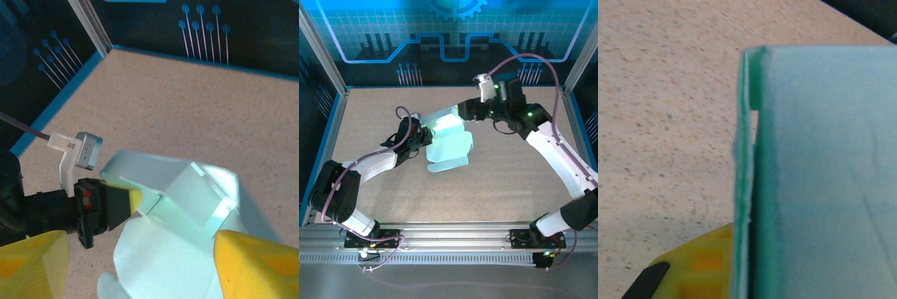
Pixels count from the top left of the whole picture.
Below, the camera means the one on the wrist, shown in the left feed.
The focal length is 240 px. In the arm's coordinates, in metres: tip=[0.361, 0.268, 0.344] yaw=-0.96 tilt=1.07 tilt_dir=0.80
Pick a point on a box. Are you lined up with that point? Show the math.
Box: pixel (186, 199)
Spot straight below the gripper: (217, 292)
Offset right in the picture ≈ 0.005 m (measured parallel to the ground, though from here the point appears left of the landing spot)
Offset up in the picture ≈ 0.054 m
Picture right, in the arm's axes = (cos(yaw), sin(yaw)) = (cos(-0.96), sin(-0.96)) = (0.574, -0.819)
Picture up, in the arm's axes = (-sin(yaw), cos(yaw)) = (0.819, 0.574)
Move = offset right · picture right + offset up · picture up = 0.005 · (0.574, -0.819) + 0.054 · (0.819, 0.574) = (0.047, 0.027) m
Goal = tip + move = (0.361, 0.268) + (0.047, 0.027) = (0.408, 0.295) m
Distance to move = √(0.047² + 0.027²) = 0.054 m
Lined up (within 0.02 m)? 0.054 ≥ 0.02, so no
